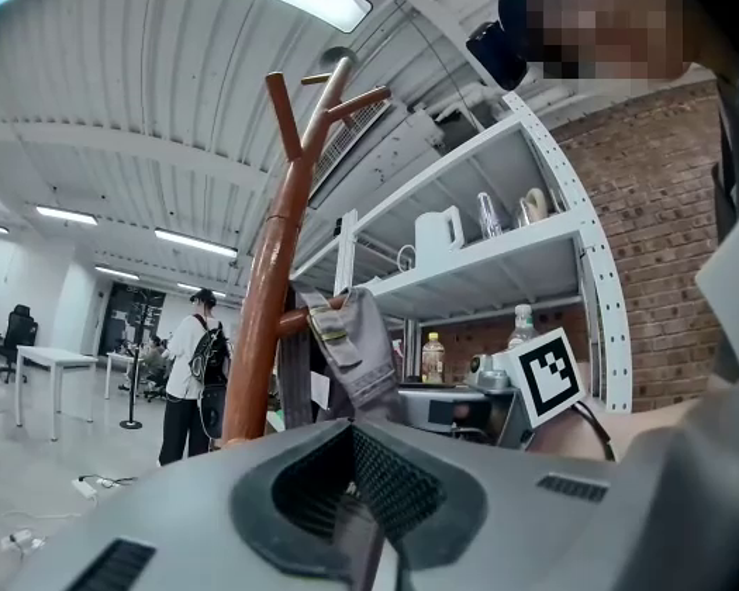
the pole @ <263, 284> depth	14.8 cm
sensor-to-surface at <210, 182> distance	190.1 cm
closer: the surface at <460, 428> or the surface at <420, 231>	the surface at <460, 428>
camera range gap the surface at <311, 266> over the surface at <500, 335>	56.3 cm
depth of the surface at <508, 152>	63.9 cm
depth reading for the surface at <318, 325>	14.5 cm
